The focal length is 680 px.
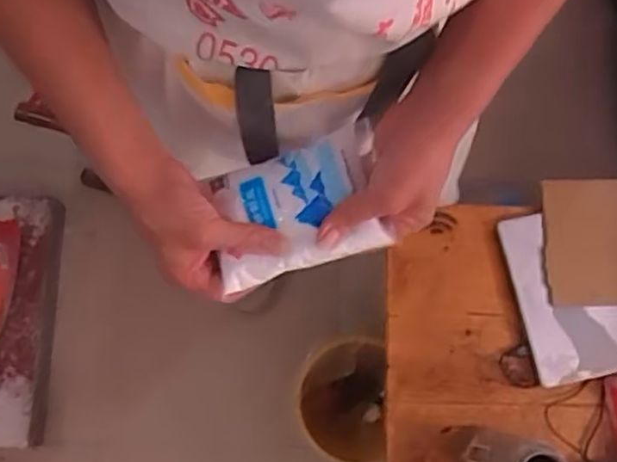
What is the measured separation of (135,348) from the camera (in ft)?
5.243

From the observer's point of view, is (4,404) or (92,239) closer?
(4,404)

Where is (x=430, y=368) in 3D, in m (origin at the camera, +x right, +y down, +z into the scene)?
(0.181, 0.205, 1.021)

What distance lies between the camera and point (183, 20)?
489mm

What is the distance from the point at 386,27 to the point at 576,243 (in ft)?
2.380

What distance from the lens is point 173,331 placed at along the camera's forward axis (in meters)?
1.654

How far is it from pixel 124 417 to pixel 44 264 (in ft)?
1.284

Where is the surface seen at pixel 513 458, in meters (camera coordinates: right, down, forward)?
(0.231, 0.258, 0.781)

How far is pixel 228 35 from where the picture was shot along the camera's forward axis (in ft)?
1.592

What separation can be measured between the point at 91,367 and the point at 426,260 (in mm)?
870

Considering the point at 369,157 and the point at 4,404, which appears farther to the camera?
the point at 4,404

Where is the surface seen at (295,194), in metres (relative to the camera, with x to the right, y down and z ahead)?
(-0.012, -0.031, 0.584)

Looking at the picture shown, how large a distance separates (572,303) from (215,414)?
0.934m

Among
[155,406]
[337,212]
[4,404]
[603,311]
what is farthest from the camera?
[155,406]

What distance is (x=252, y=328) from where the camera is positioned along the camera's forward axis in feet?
5.621

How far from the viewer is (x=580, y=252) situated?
1027 millimetres

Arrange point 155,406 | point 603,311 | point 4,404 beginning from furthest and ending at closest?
point 155,406
point 4,404
point 603,311

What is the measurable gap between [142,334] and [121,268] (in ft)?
0.547

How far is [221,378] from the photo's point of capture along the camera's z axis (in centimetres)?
166.6

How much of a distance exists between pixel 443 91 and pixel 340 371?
0.867 m

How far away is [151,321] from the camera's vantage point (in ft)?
5.375

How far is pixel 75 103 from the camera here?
0.513 meters

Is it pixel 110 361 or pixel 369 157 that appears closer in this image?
pixel 369 157
